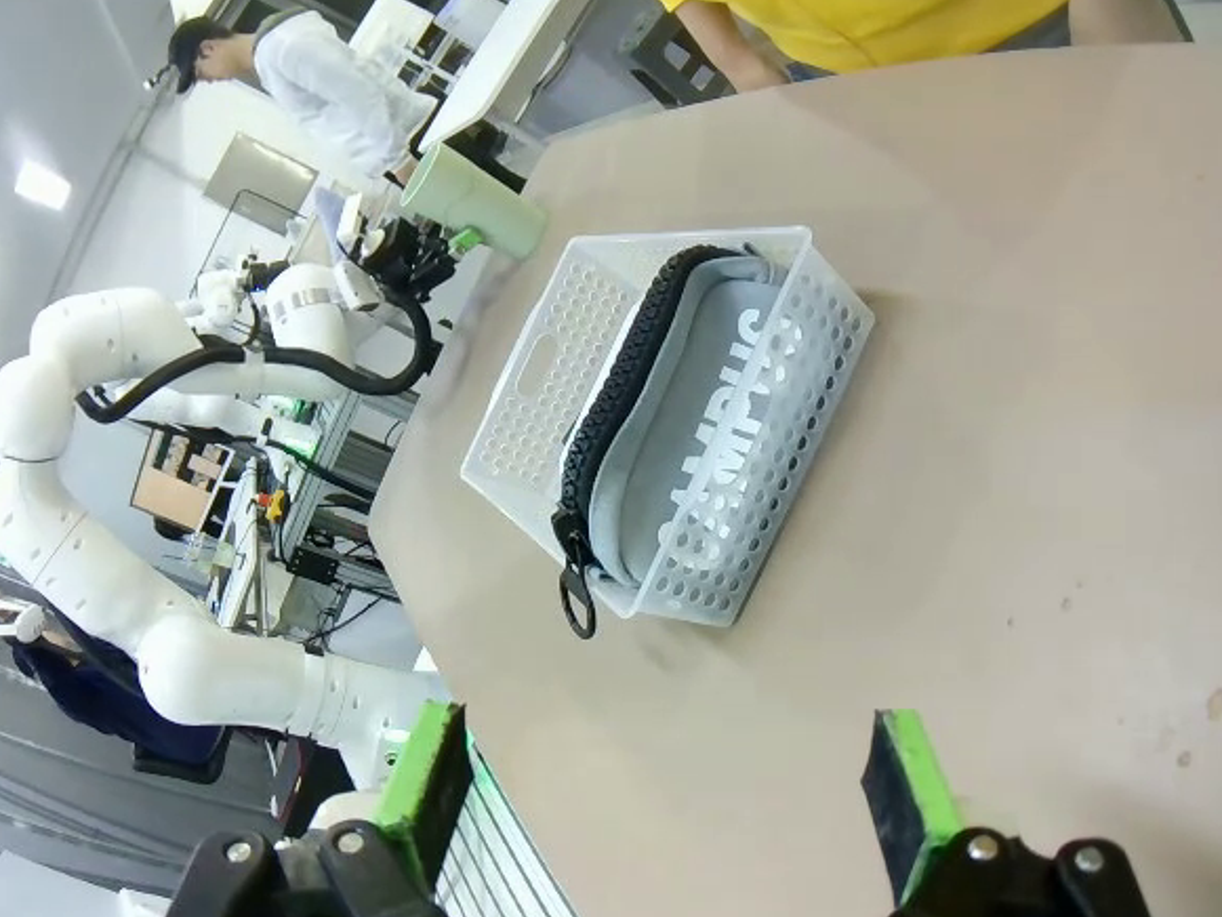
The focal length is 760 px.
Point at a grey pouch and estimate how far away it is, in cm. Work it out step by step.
Position in the image: (632, 446)
Opposite edges: (589, 409), (688, 455)
Size in the image = √((688 - 589)² + (455 - 409)²) = 109 px
Real size ≈ 5.9 cm
Distance from the camera = focal length × real size / size in the image = 760 × 5.9 / 109 = 41.1 cm
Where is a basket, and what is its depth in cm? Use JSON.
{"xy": [791, 367], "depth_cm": 37.4}
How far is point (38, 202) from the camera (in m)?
2.877
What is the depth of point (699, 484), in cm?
36.5
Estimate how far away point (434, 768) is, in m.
0.113
